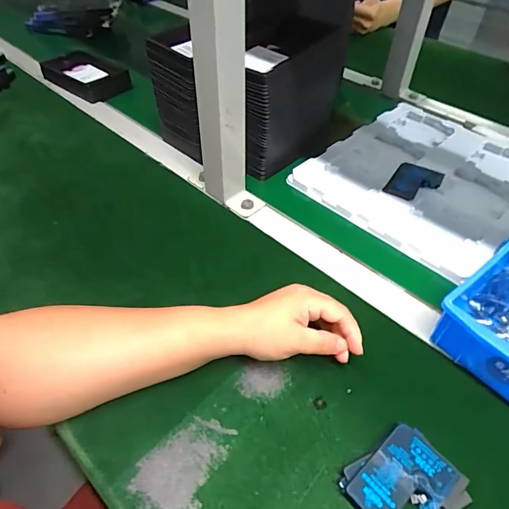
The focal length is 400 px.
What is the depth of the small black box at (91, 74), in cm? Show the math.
Endpoints: (48, 59), (123, 93)
Real size ≈ 15.5 cm
Size in pixels = sqrt((123 - 48)^2 + (93 - 59)^2) = 82 px
Depth = focal length * real size / size in pixels = 400 * 15.5 / 82 = 75.6 cm
